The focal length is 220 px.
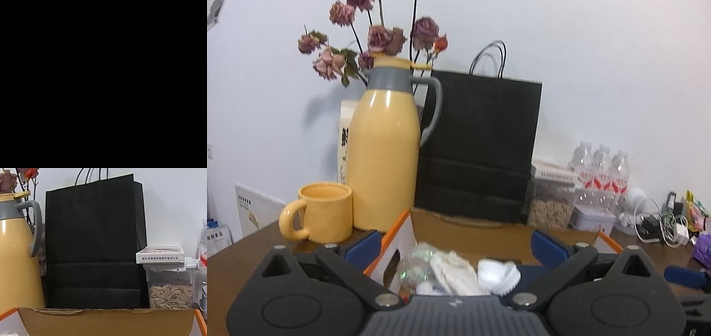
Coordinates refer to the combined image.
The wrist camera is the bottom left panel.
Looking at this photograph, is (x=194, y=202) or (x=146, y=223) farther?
(x=146, y=223)

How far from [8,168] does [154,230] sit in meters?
0.600

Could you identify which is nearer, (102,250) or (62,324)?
(62,324)

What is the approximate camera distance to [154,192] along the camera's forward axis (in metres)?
0.575

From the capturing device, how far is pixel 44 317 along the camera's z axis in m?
0.375

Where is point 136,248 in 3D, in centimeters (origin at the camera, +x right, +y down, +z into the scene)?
(7.3, -0.8, 47.9)

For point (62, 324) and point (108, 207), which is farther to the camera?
point (108, 207)

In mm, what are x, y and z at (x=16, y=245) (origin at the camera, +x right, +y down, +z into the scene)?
(-193, -21, 460)

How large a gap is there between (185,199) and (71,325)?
1.411 feet

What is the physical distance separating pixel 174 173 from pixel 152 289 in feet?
1.073

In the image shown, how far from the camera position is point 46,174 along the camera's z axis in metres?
0.687

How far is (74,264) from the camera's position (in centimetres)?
55.1

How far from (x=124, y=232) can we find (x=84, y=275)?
148 mm

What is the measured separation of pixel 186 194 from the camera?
544 millimetres

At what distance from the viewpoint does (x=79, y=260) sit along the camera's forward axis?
0.547 meters

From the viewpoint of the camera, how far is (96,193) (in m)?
0.520

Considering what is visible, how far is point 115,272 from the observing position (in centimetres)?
50.5
